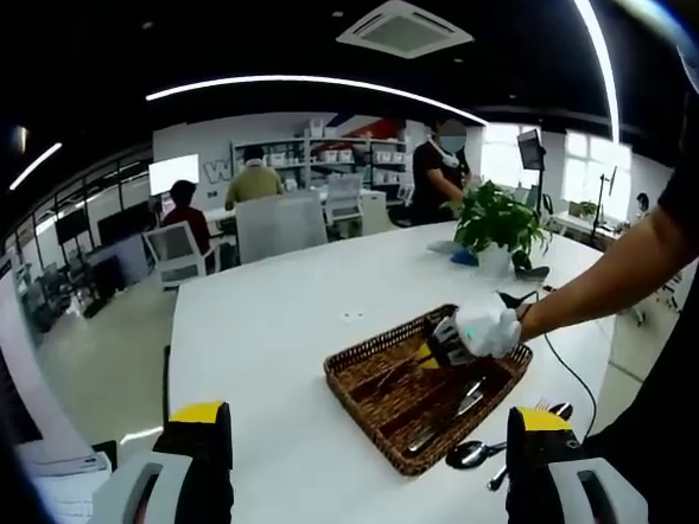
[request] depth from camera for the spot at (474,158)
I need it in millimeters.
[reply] 5349 mm
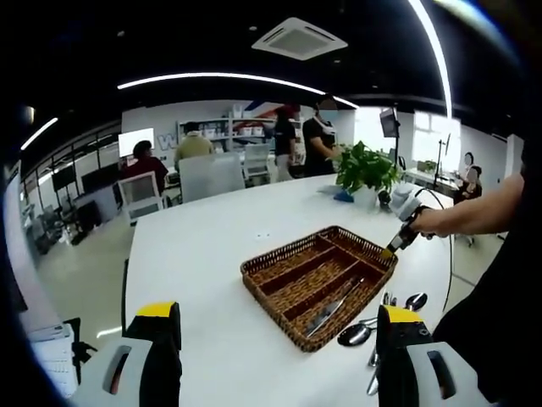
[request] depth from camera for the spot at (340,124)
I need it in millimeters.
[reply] 5662 mm
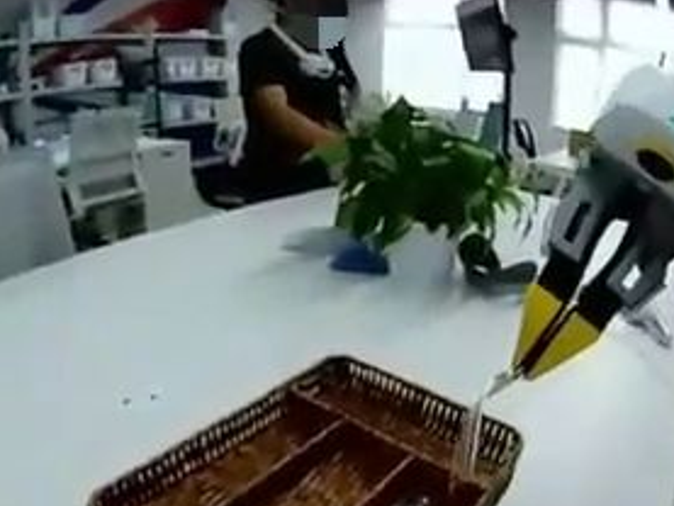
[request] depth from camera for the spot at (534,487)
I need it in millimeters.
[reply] 470 mm
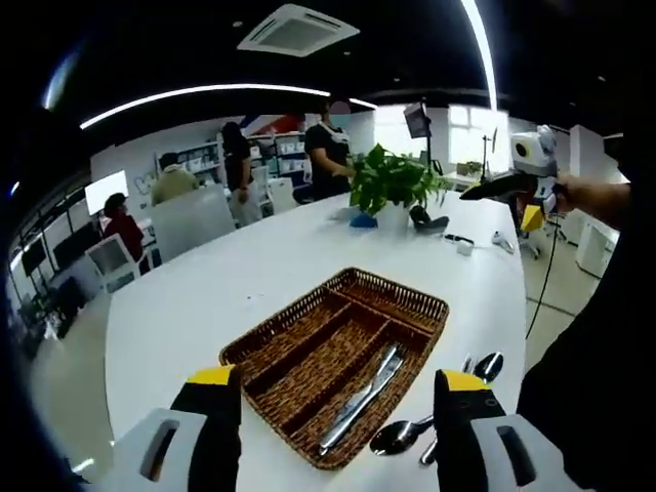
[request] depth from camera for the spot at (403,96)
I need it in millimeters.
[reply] 4218 mm
